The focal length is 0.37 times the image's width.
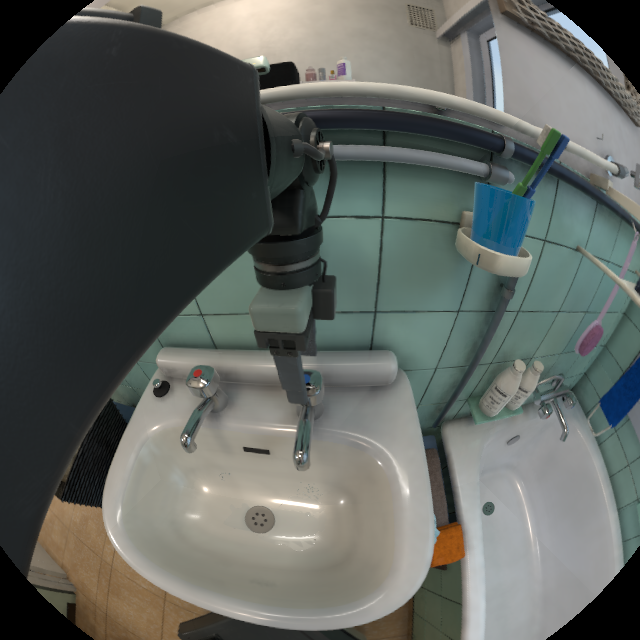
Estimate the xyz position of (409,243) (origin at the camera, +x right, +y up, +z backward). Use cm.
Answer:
(12.2, 10.4, -29.5)

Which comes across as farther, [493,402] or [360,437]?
[493,402]

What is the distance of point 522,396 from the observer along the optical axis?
0.424 m

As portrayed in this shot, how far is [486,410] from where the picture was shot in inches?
18.35

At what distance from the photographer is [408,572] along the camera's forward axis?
15.8cm

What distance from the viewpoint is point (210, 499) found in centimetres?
34.5

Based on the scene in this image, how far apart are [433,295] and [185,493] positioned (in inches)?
23.69

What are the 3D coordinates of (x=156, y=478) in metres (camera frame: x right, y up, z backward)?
(-0.317, -0.307, -0.306)

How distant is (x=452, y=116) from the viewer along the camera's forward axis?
181 millimetres

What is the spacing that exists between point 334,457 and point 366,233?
1.140 ft

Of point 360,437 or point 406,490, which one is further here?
point 360,437

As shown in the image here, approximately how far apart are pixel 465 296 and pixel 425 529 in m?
0.362

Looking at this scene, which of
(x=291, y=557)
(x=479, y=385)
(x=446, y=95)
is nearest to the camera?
(x=446, y=95)

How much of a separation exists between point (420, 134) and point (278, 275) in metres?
0.219

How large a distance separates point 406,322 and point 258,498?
43.3 centimetres

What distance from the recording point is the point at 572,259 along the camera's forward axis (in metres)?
0.260

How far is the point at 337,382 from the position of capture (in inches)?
15.78

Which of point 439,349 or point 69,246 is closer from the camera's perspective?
point 69,246

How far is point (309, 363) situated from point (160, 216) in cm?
37.0

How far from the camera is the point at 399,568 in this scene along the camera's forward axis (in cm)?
16.6

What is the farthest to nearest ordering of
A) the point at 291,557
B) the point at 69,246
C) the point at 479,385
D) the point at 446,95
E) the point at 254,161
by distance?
1. the point at 479,385
2. the point at 291,557
3. the point at 446,95
4. the point at 254,161
5. the point at 69,246

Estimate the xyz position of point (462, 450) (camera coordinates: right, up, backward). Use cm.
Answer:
(40.3, -36.9, -51.1)

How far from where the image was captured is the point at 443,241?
0.287 m
